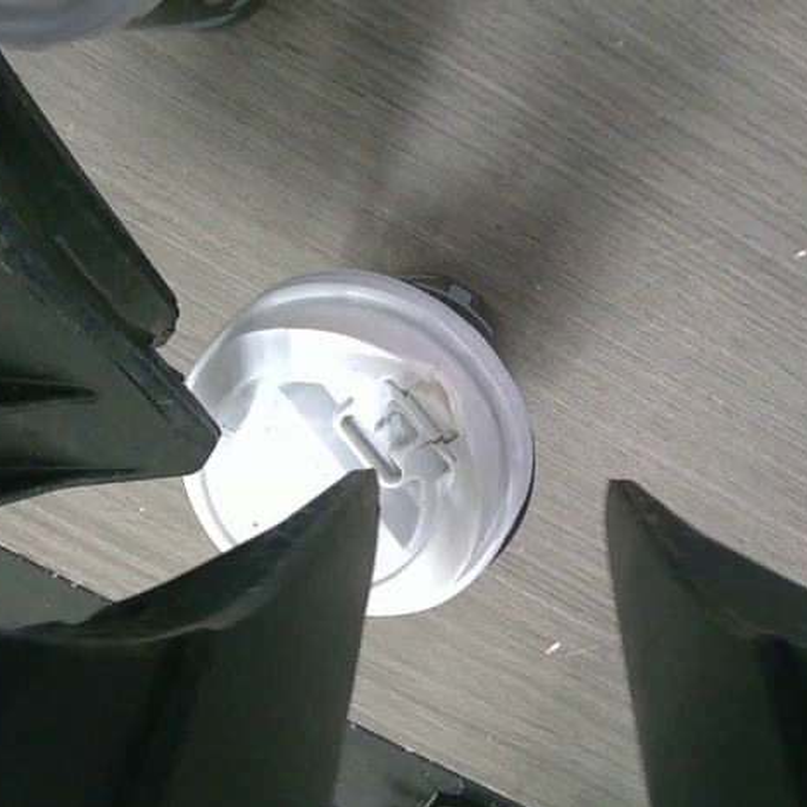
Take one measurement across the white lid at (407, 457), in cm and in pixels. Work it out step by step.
Physical size ≈ 8.7 cm
Edge pixels: (196, 365), (523, 507)
Apparent size = √((523 - 196)² + (507 - 365)²) = 357 px
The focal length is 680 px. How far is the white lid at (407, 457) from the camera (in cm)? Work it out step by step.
Depth = focal length × physical size / apparent size = 680 × 8.7 / 357 = 16.6 cm
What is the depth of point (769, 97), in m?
0.21
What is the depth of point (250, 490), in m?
0.17
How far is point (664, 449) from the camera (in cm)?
26.4
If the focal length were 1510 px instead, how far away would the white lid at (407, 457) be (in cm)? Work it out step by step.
Depth = focal length × physical size / apparent size = 1510 × 8.7 / 357 = 36.8 cm
